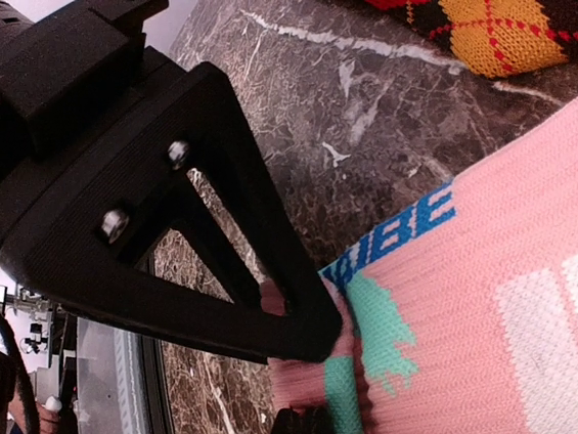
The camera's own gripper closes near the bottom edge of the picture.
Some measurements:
the sock @ x=491, y=297 left-right relation to gripper - right
the sock @ x=491, y=297 vertical offset from gripper line, gripper frame - 53 millimetres up
